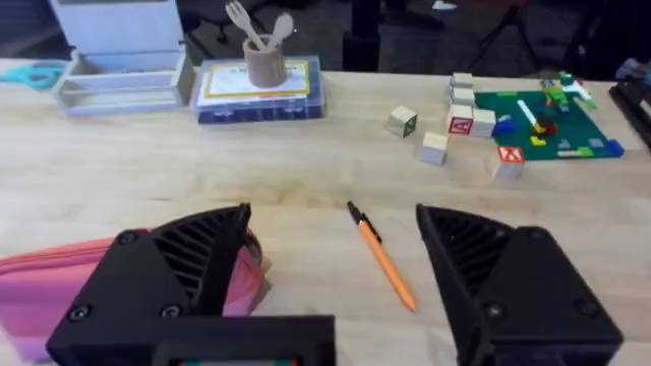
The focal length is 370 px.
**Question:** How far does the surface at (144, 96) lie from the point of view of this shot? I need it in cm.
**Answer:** 59.7 cm

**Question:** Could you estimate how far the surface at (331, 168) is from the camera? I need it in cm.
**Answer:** 50.1 cm

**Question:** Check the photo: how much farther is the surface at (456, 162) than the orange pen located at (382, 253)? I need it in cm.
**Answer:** 10.9 cm

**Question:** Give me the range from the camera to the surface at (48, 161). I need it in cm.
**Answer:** 51.5 cm

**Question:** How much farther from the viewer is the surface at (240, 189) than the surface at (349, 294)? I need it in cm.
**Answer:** 9.6 cm

